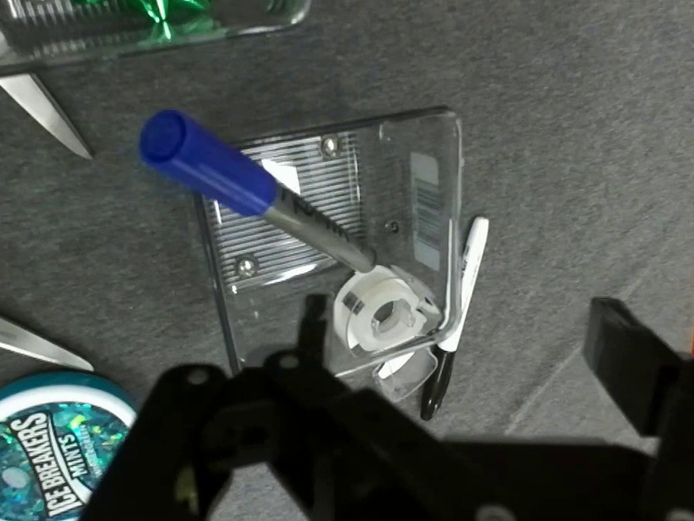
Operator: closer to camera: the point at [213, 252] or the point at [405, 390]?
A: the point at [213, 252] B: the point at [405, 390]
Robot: A
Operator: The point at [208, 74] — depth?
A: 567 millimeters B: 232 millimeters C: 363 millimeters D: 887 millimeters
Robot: B
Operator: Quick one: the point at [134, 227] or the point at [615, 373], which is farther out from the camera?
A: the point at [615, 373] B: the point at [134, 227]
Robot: B
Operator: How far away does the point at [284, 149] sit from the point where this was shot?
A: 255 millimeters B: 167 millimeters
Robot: A
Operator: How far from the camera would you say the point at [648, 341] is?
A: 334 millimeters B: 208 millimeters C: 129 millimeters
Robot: C
